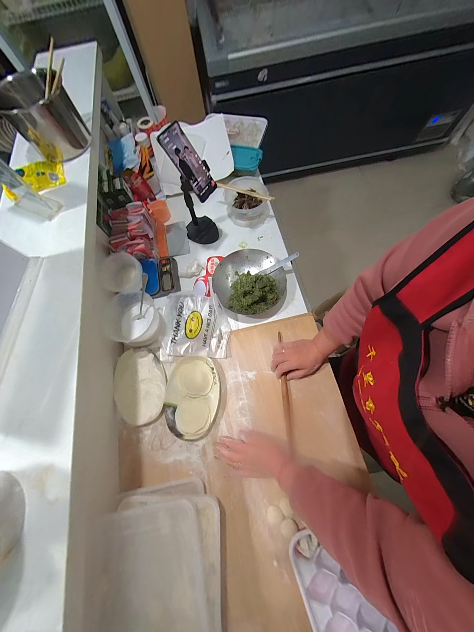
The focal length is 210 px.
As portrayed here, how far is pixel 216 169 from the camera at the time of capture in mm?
842

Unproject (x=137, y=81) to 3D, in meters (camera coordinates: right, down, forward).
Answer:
(-0.610, -1.441, 1.260)

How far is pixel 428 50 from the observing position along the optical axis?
3.609 feet

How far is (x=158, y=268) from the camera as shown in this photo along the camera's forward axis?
692mm

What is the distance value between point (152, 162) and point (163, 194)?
0.178 metres

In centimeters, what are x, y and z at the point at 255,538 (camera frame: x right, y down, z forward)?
(4.1, 48.5, 44.7)

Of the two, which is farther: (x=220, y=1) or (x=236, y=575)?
(x=220, y=1)

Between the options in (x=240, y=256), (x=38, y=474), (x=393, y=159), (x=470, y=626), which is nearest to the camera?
(x=470, y=626)

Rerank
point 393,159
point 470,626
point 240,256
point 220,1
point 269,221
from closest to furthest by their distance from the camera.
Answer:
point 470,626 < point 240,256 < point 269,221 < point 220,1 < point 393,159

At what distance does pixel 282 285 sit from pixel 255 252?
144mm

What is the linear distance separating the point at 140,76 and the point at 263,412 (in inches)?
77.17

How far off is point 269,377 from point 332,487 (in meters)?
0.250

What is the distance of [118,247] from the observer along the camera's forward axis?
666 millimetres

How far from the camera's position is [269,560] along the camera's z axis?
43.3 centimetres

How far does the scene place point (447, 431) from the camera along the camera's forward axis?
0.185 metres

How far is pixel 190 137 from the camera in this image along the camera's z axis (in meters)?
0.778

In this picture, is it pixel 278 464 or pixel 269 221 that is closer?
pixel 278 464

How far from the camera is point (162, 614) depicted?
0.350 meters

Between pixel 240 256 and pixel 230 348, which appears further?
pixel 240 256

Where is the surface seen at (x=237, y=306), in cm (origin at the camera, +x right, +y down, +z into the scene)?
(0.3, -2.8, 60.3)

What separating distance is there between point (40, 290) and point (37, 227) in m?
0.156

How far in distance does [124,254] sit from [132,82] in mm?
1472

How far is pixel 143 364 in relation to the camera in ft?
1.906
